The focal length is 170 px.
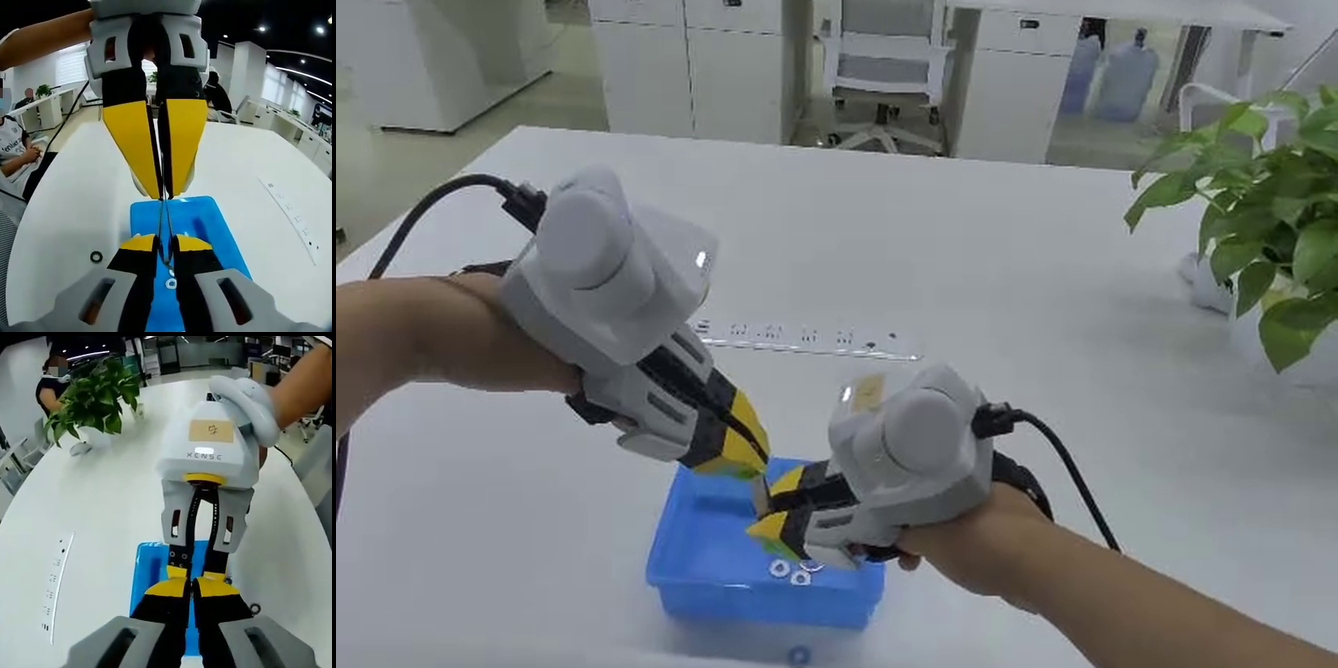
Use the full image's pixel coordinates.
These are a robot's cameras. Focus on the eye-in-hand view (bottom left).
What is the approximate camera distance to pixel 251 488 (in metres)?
0.135

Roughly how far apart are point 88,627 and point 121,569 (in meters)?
0.141

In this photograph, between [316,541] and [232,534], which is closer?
[232,534]

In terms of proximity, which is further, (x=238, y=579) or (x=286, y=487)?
(x=286, y=487)

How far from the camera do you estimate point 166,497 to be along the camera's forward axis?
16.2cm

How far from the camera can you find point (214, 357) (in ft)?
14.375

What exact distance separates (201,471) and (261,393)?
0.200 feet

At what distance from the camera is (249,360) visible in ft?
10.380

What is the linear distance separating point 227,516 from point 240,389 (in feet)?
0.344

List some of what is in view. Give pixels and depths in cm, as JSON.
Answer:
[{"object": "container", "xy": [144, 576], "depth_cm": 25.0}]

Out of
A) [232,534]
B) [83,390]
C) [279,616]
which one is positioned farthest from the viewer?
[83,390]

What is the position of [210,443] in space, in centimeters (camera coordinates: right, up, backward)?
(2.4, 3.2, -8.6)

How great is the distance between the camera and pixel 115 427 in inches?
20.56

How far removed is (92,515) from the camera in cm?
40.7

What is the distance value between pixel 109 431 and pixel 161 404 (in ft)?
1.638

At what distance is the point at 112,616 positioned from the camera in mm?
239

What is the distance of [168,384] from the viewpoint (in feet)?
4.306

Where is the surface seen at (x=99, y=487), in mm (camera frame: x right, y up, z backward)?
(-197, 40, -473)
